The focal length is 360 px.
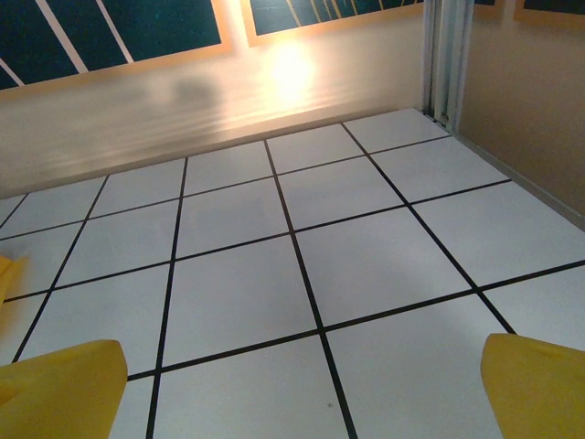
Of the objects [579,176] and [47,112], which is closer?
[579,176]

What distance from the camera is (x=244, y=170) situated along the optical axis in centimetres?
40.1

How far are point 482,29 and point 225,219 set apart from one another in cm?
35.8

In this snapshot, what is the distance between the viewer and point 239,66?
0.436 meters

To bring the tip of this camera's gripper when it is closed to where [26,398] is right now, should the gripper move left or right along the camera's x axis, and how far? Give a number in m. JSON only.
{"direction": "left", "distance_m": 0.050}

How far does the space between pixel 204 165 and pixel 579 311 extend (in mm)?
368

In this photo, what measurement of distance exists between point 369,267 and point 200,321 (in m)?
0.121

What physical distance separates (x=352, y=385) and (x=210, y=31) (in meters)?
0.399

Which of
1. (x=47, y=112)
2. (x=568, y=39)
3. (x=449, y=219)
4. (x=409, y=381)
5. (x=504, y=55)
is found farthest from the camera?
(x=47, y=112)

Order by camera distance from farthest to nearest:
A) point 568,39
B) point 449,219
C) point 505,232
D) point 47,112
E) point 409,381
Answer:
point 47,112 > point 568,39 > point 449,219 > point 505,232 > point 409,381

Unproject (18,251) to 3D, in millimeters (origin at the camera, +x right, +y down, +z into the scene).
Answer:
(-262, 26, 342)

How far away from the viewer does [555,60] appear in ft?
1.044

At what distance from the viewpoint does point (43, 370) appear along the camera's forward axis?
2.91 inches

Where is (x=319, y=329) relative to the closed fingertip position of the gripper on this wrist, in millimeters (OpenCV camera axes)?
(15, 30, 127)

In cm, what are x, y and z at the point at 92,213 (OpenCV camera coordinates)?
(-21.0, -1.0, 37.8)

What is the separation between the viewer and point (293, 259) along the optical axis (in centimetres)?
27.4

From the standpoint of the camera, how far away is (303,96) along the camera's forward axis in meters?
0.468

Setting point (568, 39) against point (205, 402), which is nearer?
point (205, 402)

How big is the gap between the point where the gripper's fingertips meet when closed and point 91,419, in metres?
0.050

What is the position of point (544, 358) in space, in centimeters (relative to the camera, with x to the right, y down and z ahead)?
(5.2, 2.8, 7.3)

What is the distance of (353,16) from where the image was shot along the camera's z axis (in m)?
0.428

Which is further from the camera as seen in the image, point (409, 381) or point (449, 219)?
point (449, 219)

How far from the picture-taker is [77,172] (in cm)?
46.7

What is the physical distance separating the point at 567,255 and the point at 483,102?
24.7 cm

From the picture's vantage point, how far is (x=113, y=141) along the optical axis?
45.6 cm

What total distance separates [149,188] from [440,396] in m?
0.346

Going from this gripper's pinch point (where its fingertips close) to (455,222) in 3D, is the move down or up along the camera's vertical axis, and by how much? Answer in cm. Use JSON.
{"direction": "up", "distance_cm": 3.5}
